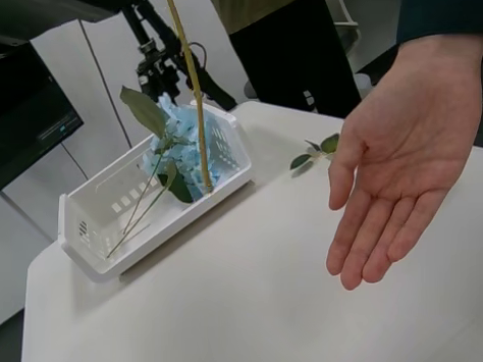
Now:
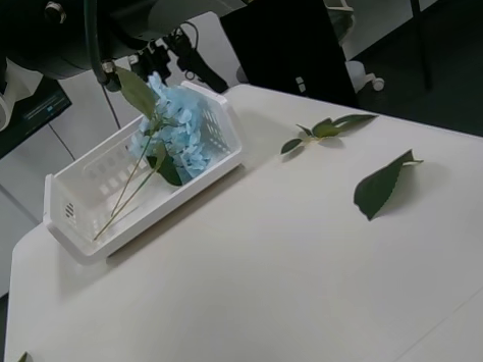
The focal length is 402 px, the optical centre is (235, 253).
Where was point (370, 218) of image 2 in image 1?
hidden
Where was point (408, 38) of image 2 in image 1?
hidden
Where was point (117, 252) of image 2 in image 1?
[130, 270]
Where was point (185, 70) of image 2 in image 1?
[194, 89]
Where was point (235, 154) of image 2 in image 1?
[245, 171]
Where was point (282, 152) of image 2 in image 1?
[291, 168]
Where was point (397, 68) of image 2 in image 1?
hidden
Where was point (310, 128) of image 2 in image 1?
[318, 144]
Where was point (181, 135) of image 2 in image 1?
[191, 153]
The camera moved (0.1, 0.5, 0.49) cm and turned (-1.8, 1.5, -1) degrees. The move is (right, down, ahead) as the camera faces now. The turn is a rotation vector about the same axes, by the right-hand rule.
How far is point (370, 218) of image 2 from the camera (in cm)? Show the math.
Same point in image 1: hidden, so can't triangulate
Estimated depth ≈ 48.2 cm
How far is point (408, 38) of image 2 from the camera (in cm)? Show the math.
Same point in image 1: hidden, so can't triangulate
Estimated depth ≈ 249.6 cm
